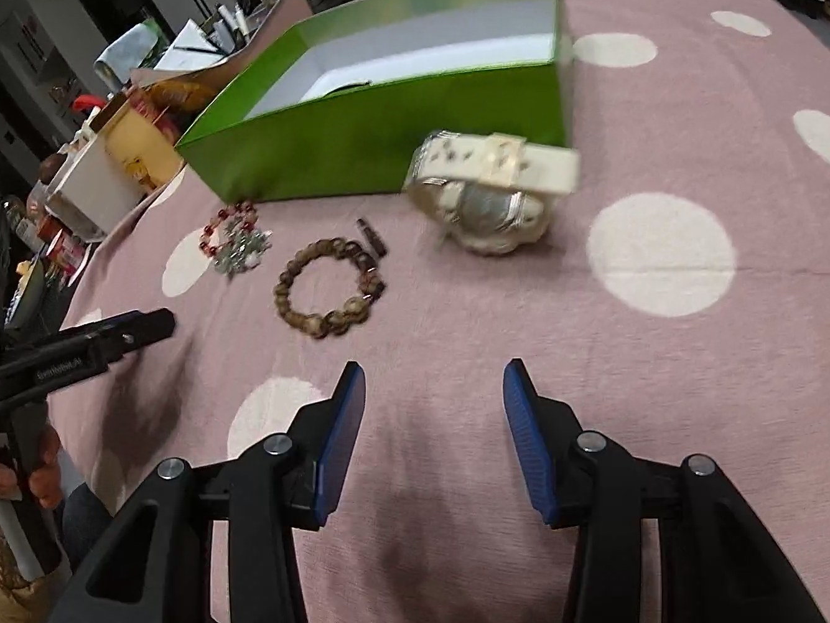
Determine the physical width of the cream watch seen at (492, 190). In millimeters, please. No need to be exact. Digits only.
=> 61
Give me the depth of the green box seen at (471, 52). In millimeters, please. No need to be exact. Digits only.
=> 302
